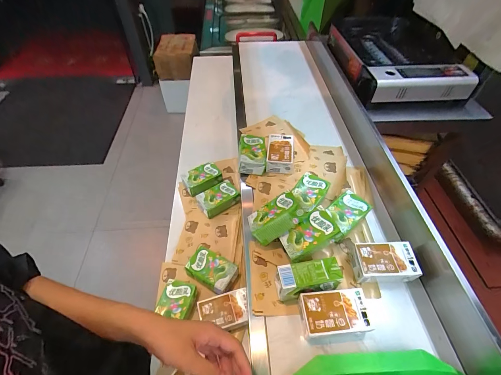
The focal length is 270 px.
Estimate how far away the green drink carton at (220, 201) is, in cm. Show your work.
Opposite edges: (200, 208), (237, 188)
True size: about 11.8 cm
Size in pixels = sqrt((237 - 200)^2 + (208 - 188)^2) = 42 px
Distance from the camera = focal length * true size / size in pixels = 270 * 11.8 / 42 = 75.9 cm
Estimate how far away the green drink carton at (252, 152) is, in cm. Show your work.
Opposite edges: (252, 135), (252, 175)
True size: about 10.3 cm
Size in pixels = 175 - 135 = 40 px
Distance from the camera = focal length * true size / size in pixels = 270 * 10.3 / 40 = 69.5 cm
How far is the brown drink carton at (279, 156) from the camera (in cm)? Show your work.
Opposite edges: (279, 134), (279, 173)
True size: about 10.5 cm
Size in pixels = 173 - 134 = 39 px
Distance from the camera = focal length * true size / size in pixels = 270 * 10.5 / 39 = 72.7 cm
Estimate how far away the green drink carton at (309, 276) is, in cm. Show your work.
Opposite edges: (276, 285), (342, 273)
True size: about 12.0 cm
Size in pixels = sqrt((342 - 276)^2 + (285 - 273)^2) = 67 px
Distance from the camera = focal length * true size / size in pixels = 270 * 12.0 / 67 = 48.4 cm
